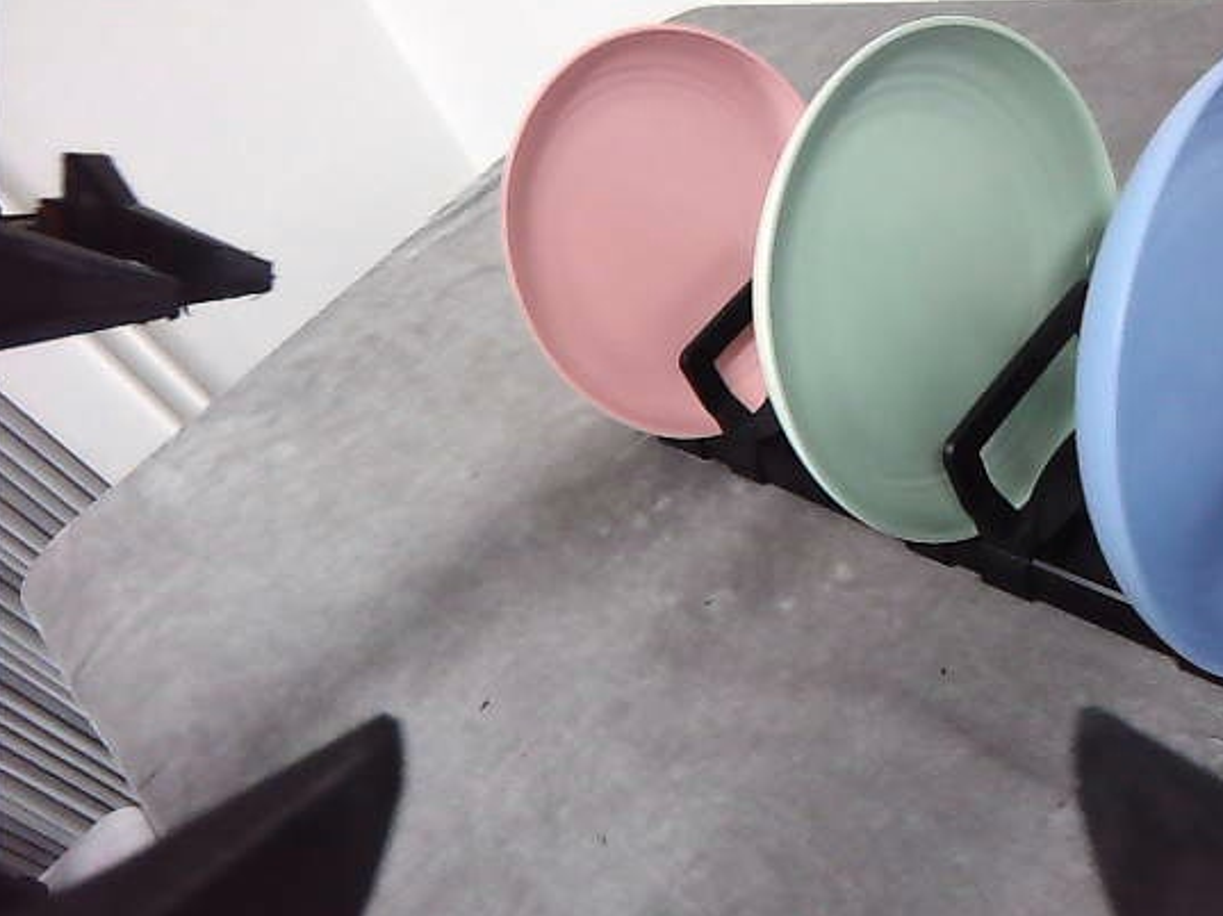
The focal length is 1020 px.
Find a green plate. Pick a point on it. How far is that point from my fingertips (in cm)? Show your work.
Where the fingertips would meet: pixel (746, 744), depth ≈ 12.3 cm
Green plate: pixel (939, 199), depth ≈ 41.5 cm
Forward = object depth − fingertip depth = 41.5 − 12.3 = 29.2 cm
Right of the fingertips ≈ 8.0 cm
Down from the fingertips ≈ -15.0 cm
Distance = √(forward² + right² + down²) = √(29.2² + 8.0² + (-15.0)²) = 33.8 cm
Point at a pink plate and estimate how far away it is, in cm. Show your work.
Position in the image: (645, 153)
Edges: (586, 396), (684, 28)
Size in the image = √((684 − 586)² + (396 − 28)²) = 381 px
True size ≈ 18.6 cm
Depth = focal length × true size ÷ size in the image = 1020 × 18.6 ÷ 381 = 49.8 cm
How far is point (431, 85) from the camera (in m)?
1.550
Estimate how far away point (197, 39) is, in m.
1.330
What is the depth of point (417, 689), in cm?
53.2
